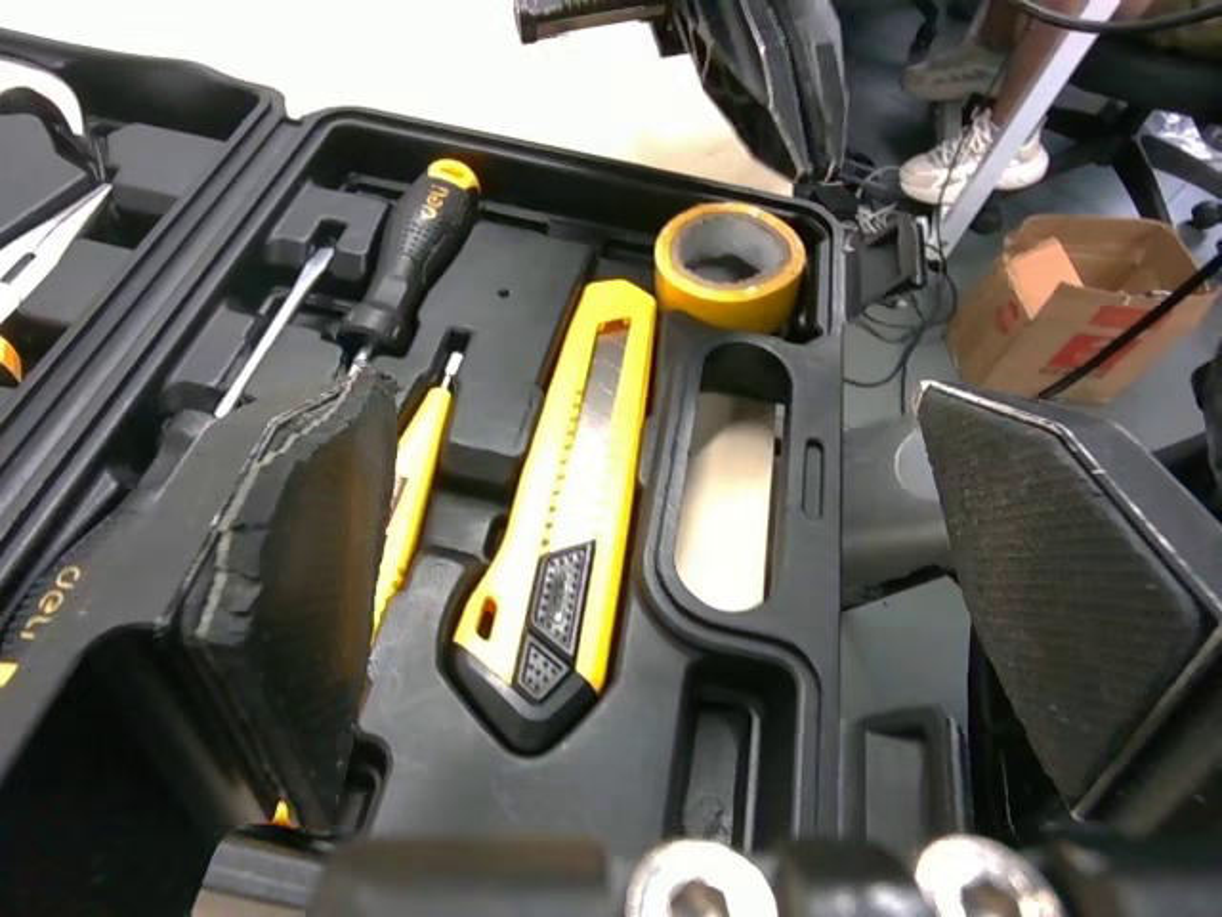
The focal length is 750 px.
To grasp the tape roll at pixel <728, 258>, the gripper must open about 5 cm.
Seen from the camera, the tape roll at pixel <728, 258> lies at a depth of 24 cm.
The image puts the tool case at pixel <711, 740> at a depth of 17 cm.
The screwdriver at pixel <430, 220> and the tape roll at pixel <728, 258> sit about 10 cm from each other.
